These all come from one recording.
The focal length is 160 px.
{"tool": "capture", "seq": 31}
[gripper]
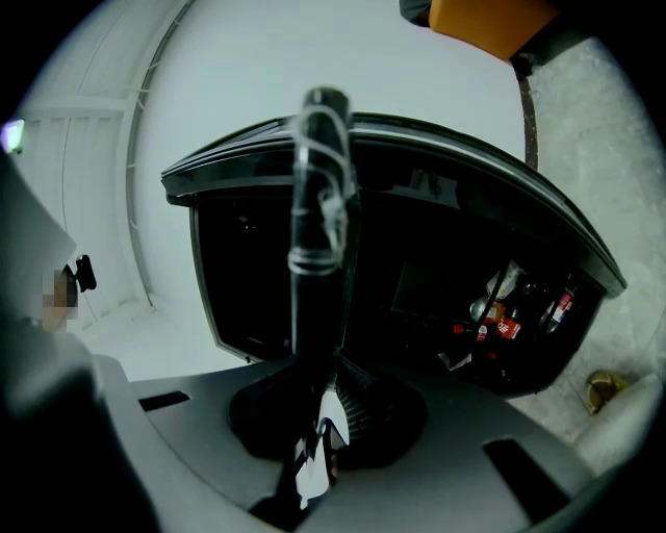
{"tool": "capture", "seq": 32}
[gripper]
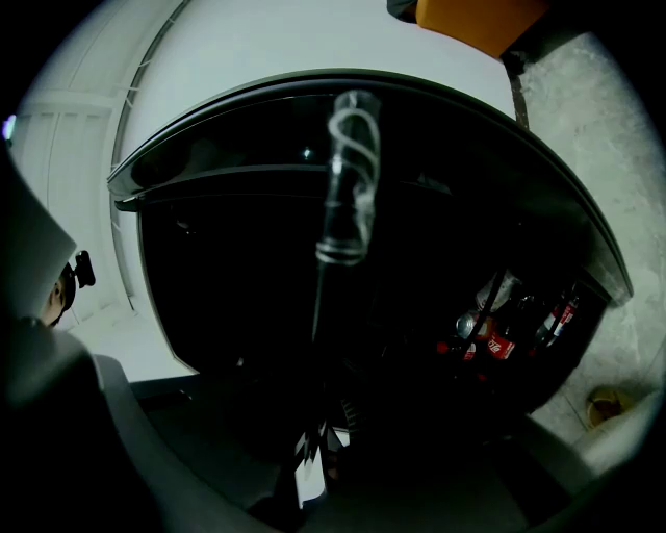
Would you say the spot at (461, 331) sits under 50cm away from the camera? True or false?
True.

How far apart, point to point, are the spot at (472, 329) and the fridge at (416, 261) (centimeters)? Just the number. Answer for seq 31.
25.9

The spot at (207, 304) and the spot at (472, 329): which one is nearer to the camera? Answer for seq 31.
spot at (207, 304)

